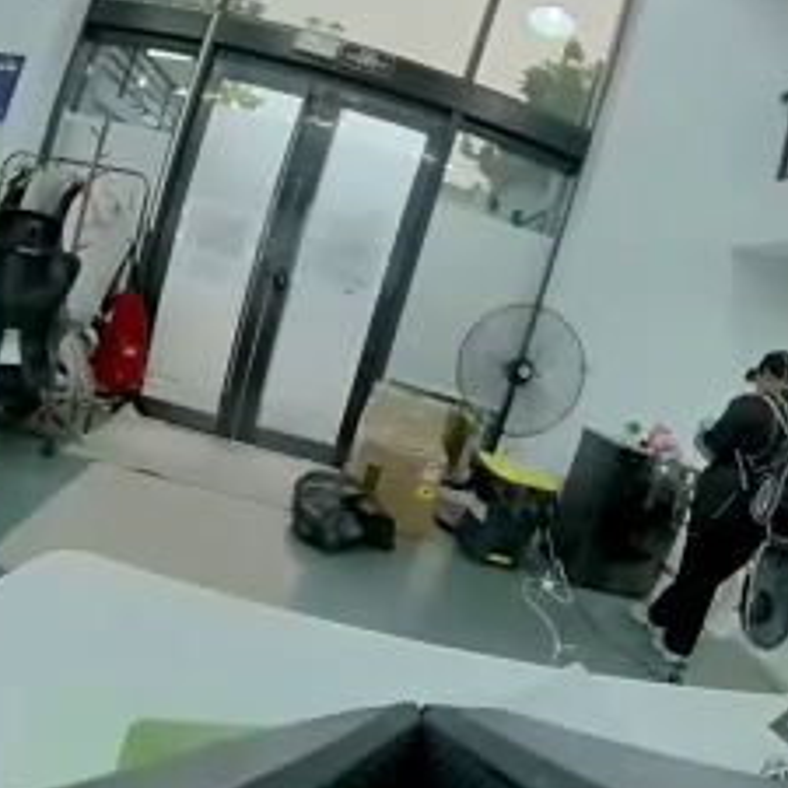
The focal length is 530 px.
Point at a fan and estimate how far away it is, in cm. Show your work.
Location: (523, 351)
Edge pixels: (500, 308), (541, 431)
Span in the image = sqrt((541 - 500)**2 + (431 - 308)**2) = 130 px
Real span ~ 77.8 cm
Depth = focal length * real span / span in the image = 530 * 77.8 / 130 = 317.2 cm
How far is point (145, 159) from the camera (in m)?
2.890
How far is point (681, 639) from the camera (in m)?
2.388
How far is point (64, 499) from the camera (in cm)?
199.2
